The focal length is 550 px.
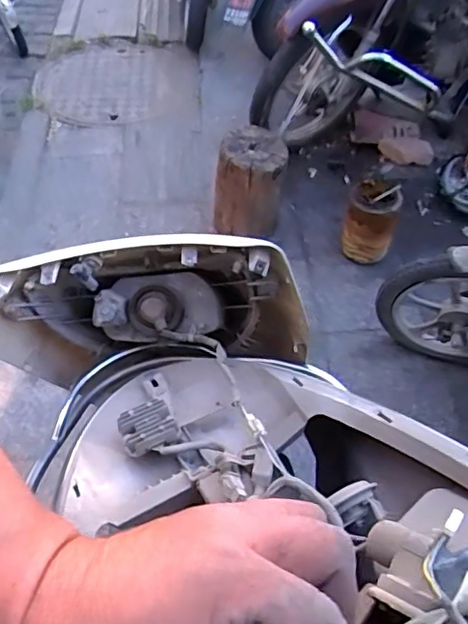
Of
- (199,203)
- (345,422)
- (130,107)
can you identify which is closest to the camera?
(345,422)

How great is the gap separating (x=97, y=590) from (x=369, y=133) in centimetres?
236.2

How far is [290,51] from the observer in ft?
5.473

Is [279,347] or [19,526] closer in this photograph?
[19,526]

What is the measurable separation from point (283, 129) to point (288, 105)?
15.8 centimetres

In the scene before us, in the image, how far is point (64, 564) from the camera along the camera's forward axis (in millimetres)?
227

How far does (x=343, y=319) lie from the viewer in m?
1.608

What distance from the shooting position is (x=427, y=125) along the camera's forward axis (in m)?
2.136

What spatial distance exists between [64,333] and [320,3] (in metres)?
1.601

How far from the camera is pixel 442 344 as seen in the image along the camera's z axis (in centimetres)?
148.0

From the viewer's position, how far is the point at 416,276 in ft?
4.296

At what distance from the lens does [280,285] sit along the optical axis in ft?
2.344

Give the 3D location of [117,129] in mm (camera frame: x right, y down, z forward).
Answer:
(-476, -747, 2254)

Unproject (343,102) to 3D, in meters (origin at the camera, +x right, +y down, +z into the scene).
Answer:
(0.417, -0.797, 2.084)

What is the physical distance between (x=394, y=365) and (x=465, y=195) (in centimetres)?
78.6

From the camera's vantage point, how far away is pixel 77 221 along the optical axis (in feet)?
6.071

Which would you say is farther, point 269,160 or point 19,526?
point 269,160

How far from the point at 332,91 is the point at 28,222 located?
114.5cm

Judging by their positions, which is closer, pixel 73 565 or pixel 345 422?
pixel 73 565

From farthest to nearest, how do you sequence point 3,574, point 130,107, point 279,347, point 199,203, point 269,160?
point 130,107
point 199,203
point 269,160
point 279,347
point 3,574

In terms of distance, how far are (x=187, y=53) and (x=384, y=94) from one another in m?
1.041

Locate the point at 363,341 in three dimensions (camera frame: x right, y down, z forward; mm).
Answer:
(366, 85, 1554)

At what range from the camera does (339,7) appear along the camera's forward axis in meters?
1.812
